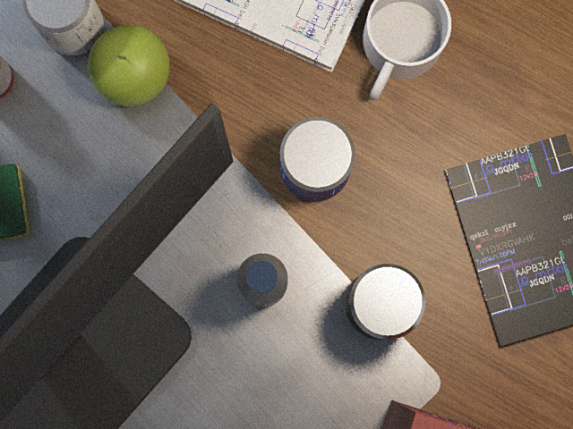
**I'm checking: the mug seen at 405,37 further than 2 metres from the camera?**
no

**I'd like to know the distance between the can seen at 316,158 and the book seen at 520,235.**
Taking depth into account, the can seen at 316,158 and the book seen at 520,235 are 0.25 metres apart.

**Does the gap between the lens and the can seen at 316,158 exceed 2 metres?**
no

**How much distance separates the camera from the book seen at 520,235?**
Seen from the camera, the book seen at 520,235 lies at a depth of 1.53 metres.

**How far are point 94,365 and the mug seen at 405,37 from each other?**
Measured point to point, point 94,365 and the mug seen at 405,37 are 0.47 metres apart.

